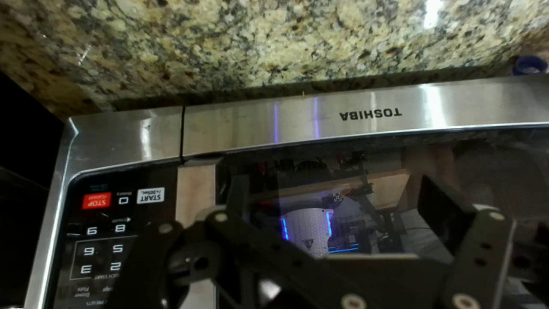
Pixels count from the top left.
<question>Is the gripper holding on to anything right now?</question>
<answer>No, its black fingers are spread apart and nothing can be seen held between them.</answer>
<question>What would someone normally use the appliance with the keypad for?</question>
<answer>It looks like a microwave, which is used for heating or cooking food.</answer>
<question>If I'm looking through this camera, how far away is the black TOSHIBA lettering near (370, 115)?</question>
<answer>Around 251 millimetres.</answer>
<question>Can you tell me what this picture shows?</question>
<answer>It shows an upside-down view of a silver and black Toshiba microwave by a speckled stone surface, with black gripper fingers in front of its glossy, reflective door.</answer>
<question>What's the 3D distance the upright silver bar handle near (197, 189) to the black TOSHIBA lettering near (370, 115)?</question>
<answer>Around 146 millimetres.</answer>
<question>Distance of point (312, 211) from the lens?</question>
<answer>Around 230 millimetres.</answer>
